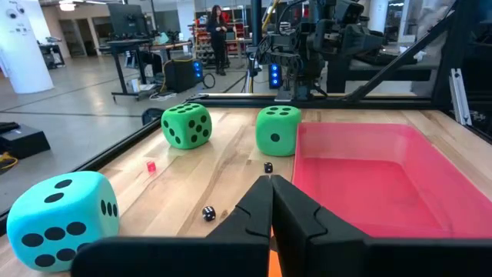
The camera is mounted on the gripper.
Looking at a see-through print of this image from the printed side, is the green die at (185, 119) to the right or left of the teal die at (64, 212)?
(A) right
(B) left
A
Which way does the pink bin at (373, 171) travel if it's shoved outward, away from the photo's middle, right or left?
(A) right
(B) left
A
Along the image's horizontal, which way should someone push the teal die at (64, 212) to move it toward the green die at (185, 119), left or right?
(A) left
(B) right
B
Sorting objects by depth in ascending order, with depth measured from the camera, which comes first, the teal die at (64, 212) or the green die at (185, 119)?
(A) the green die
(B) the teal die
B
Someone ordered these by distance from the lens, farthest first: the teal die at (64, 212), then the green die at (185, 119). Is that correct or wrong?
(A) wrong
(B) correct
A
